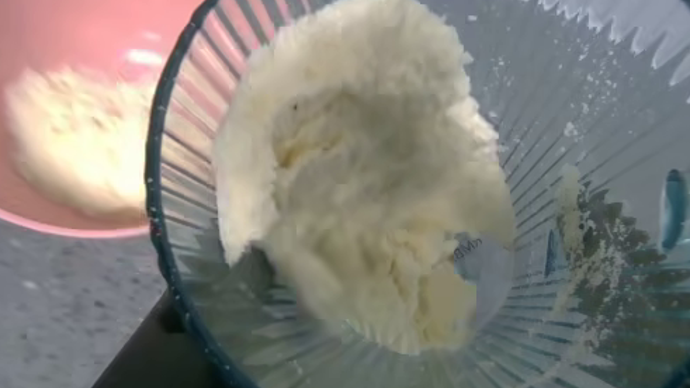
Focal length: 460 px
- I want to know how far the surface at (48, 55) is from the camera. Answer in a sentence.
- The z-distance from the camera to the surface at (48, 55) is 249 millimetres.
- Let me know the depth of the surface at (163, 62). Answer in a sentence.
- Relative to the camera, the surface at (163, 62) sits at a depth of 276 millimetres.
- Estimate depth: the surface at (94, 47). Answer in a sentence.
- From the viewpoint of this photo, the surface at (94, 47) is 262 millimetres away.
- What is the distance between the surface at (142, 198) and the surface at (48, 55), measured point to point? Answer in a sentence.
- In the real scene, the surface at (142, 198) and the surface at (48, 55) are separated by 89 millimetres, point to point.
- Where along the depth axis is the surface at (142, 198), counting from the camera? Answer in a sentence.
- Seen from the camera, the surface at (142, 198) lies at a depth of 240 millimetres.
- What's the distance to the surface at (96, 318) from the camera position? Answer in a sentence.
- The surface at (96, 318) lies at roughly 241 millimetres from the camera.
- I'd like the distance from the camera to the surface at (104, 191). Answer in a sentence.
- Relative to the camera, the surface at (104, 191) sits at a depth of 236 millimetres.
